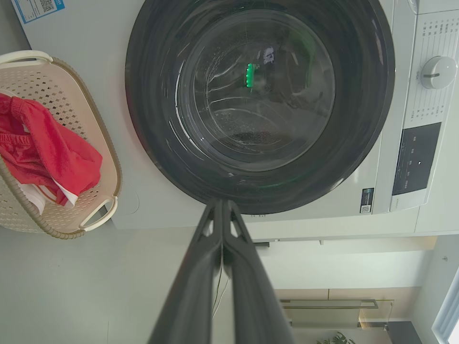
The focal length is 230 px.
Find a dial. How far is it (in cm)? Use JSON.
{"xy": [438, 72], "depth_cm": 39.8}
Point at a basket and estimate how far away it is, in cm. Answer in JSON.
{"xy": [41, 79], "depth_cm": 39.6}
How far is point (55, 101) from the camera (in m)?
0.427
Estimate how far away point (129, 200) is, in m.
0.600
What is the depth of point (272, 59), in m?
0.458
